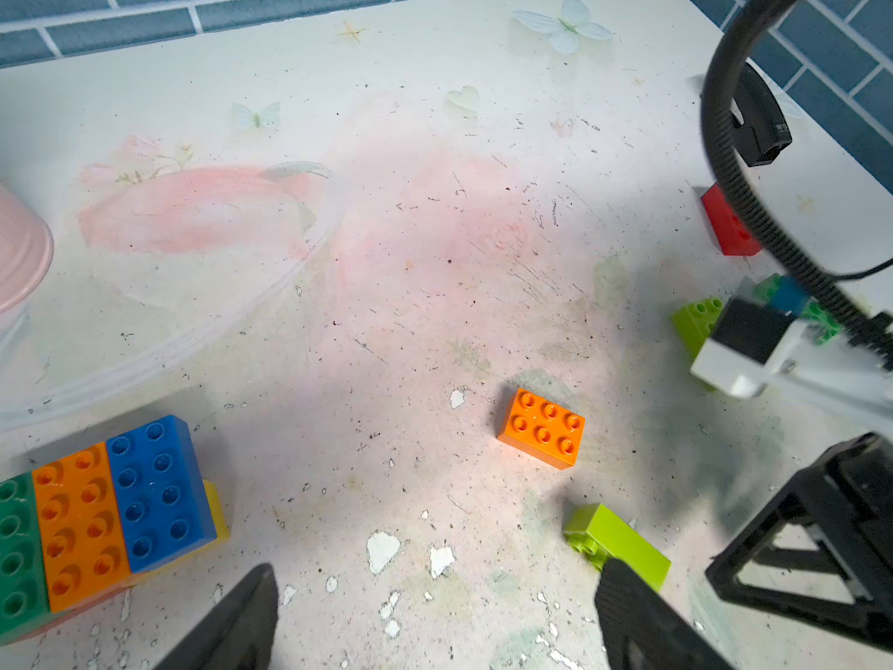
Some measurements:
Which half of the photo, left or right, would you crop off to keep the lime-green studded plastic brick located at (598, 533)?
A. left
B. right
A.

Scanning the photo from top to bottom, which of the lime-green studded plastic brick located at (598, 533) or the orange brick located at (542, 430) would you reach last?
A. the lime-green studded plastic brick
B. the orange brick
A.

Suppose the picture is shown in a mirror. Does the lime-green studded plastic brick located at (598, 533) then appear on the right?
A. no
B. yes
A.

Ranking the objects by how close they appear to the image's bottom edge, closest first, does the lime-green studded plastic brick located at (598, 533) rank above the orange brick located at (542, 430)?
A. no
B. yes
B.

